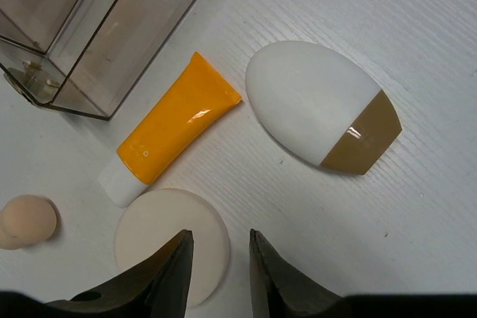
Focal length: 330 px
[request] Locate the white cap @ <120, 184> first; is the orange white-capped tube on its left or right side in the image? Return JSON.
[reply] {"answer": "right"}
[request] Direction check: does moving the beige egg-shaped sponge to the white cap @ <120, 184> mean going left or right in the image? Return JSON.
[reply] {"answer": "right"}
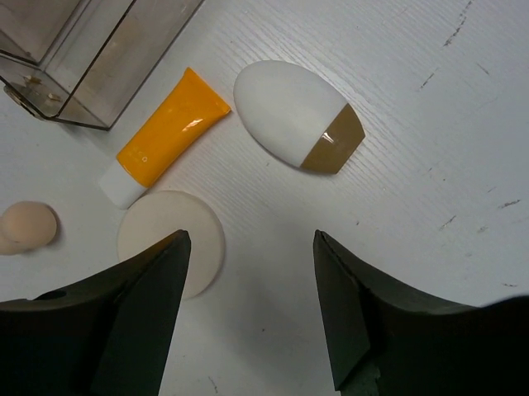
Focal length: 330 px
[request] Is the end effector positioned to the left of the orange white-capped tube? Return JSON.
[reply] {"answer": false}
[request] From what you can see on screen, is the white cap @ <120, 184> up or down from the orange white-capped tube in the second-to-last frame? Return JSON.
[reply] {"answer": "down"}
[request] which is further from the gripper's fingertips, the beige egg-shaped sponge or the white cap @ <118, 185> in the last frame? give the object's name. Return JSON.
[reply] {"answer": "beige egg-shaped sponge"}
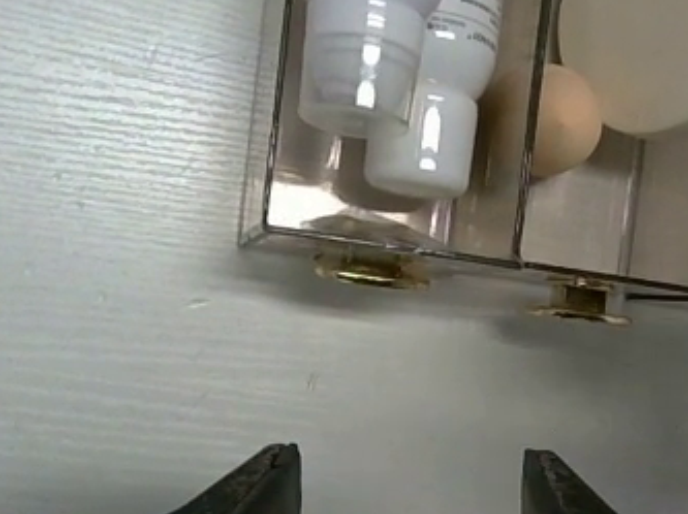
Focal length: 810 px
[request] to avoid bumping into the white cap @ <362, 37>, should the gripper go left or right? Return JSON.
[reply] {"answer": "right"}
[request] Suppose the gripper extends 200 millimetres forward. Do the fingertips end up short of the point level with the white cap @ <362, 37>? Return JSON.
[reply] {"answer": false}
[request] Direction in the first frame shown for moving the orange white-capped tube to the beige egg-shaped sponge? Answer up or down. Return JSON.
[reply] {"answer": "down"}
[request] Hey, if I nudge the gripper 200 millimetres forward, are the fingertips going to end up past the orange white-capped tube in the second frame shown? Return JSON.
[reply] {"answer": true}
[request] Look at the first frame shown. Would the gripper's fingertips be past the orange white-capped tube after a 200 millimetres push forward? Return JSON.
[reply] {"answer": true}
